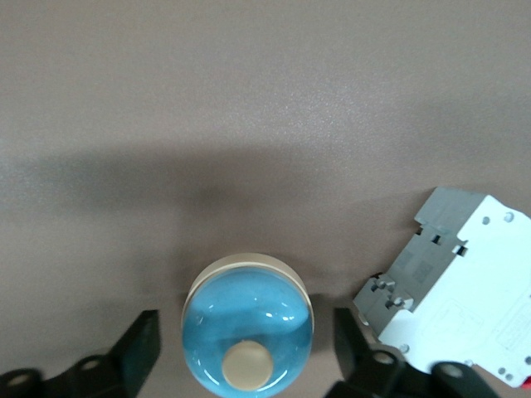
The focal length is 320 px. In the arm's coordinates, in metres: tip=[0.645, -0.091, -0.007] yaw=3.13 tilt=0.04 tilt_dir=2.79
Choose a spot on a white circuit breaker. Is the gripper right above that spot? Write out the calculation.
White circuit breaker: at (452, 303)
Spot straight below the gripper: (246, 317)
Offset right in the picture ≈ 0.085 m
Offset up in the picture ≈ 0.021 m
Picture right, in the arm's axes = (cos(yaw), sin(yaw)) = (cos(3.13), sin(3.13)) = (-1.000, 0.012)
Picture up, in the arm's axes = (-sin(yaw), cos(yaw)) = (-0.012, -1.000)
Move = offset right · picture right + offset up · picture up = 0.085 · (-1.000, 0.012) + 0.021 · (-0.012, -1.000) = (-0.085, -0.020) m
Goal = tip + move = (0.645, -0.091) + (-0.085, -0.020) = (0.560, -0.111) m
Distance to move = √((-0.085)² + (-0.020)²) = 0.087 m
Lined up (within 0.02 m)? 0.087 ≥ 0.02, so no
